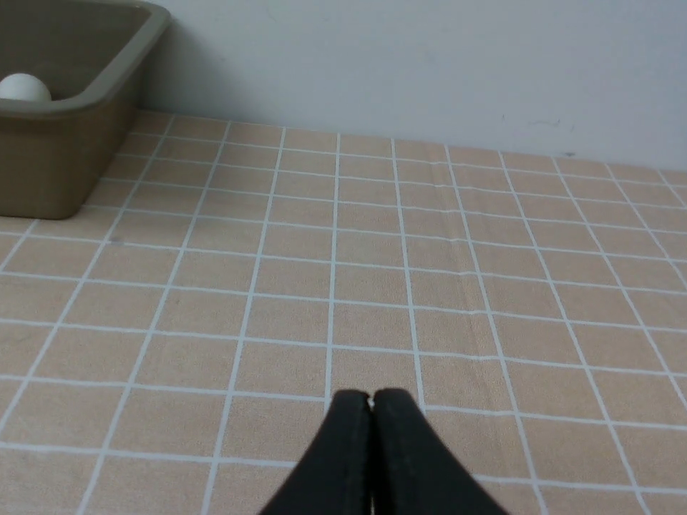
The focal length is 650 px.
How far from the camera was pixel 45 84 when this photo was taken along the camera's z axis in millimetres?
541

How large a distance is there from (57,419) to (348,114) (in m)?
0.366

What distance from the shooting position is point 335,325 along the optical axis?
1.196ft

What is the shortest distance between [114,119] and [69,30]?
11.8cm

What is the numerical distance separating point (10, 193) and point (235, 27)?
229 millimetres

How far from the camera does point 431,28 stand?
0.523m

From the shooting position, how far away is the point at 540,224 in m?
0.481

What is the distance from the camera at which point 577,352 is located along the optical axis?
36.7 centimetres

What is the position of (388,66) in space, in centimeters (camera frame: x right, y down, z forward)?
(3.7, -15.9, 54.4)

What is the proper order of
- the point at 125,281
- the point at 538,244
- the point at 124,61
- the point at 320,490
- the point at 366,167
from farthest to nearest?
the point at 366,167 → the point at 538,244 → the point at 124,61 → the point at 125,281 → the point at 320,490

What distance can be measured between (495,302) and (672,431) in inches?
4.67

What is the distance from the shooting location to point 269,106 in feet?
1.870

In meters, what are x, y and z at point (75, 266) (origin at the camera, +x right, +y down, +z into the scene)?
(-0.157, 0.005, 0.385)

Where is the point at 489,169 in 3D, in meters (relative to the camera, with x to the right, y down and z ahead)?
(0.123, -0.075, 0.548)

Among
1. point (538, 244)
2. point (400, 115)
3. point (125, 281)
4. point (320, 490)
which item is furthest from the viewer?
point (400, 115)

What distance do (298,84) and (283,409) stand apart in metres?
0.331

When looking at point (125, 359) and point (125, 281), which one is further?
point (125, 281)

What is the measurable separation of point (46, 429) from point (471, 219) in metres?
0.311

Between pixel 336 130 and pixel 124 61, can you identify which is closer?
pixel 124 61

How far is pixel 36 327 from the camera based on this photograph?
1.116 feet

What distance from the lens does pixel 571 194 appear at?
52.6 cm

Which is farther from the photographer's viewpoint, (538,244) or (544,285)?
(538,244)

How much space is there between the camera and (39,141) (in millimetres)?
370
